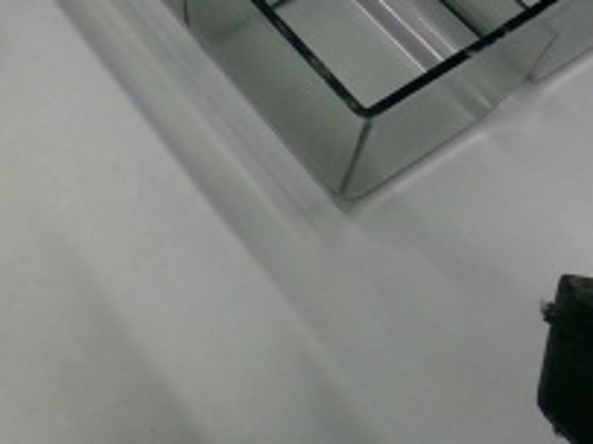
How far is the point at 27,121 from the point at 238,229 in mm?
64

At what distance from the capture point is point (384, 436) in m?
0.139

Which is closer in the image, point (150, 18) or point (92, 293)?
point (92, 293)

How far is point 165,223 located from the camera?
6.09 inches

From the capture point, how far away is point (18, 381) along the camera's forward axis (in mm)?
135

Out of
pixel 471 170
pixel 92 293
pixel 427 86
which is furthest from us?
pixel 471 170

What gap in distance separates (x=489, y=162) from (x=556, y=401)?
0.297ft

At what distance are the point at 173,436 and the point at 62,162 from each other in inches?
2.97

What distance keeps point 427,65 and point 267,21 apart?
0.069 metres

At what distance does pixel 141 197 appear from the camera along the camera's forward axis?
0.515ft

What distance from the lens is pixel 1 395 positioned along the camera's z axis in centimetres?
13.3

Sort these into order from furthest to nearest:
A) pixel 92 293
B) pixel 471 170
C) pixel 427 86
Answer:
pixel 471 170 → pixel 92 293 → pixel 427 86

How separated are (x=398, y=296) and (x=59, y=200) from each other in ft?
0.283

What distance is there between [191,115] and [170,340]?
2.41 inches

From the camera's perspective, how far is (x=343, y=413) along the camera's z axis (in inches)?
5.54

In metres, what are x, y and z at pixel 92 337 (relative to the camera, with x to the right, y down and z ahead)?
(-0.047, 0.027, 0.141)

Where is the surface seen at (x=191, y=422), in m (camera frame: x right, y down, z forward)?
(-0.023, 0.044, 0.136)

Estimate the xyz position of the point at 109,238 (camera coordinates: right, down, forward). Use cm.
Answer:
(-4.6, 0.4, 15.2)

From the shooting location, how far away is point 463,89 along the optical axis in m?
0.141

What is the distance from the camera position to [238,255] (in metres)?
0.153

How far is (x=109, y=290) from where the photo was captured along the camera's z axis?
14.6 centimetres

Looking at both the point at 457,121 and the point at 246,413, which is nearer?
the point at 246,413

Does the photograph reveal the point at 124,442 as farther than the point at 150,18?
No
